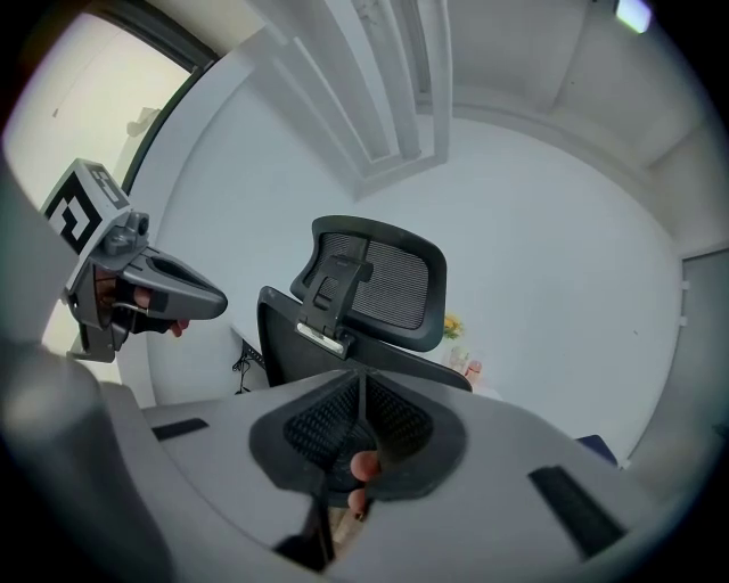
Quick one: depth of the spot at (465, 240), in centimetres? Along the camera's viewing axis, the spot at (465, 240) is 77.7 centimetres out.
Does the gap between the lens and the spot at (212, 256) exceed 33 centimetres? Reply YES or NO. YES
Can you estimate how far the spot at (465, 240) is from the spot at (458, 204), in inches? The direct distance between the spot at (458, 204) and the spot at (465, 240) works out to 7.9 inches.
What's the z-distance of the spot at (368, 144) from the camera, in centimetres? In camera coordinates, the spot at (368, 144) has a depth of 82.2 centimetres.
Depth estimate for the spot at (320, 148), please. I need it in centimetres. Along the camera's viewing axis, the spot at (320, 148) is 62.1 centimetres out.
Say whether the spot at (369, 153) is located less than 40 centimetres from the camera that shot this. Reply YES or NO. NO
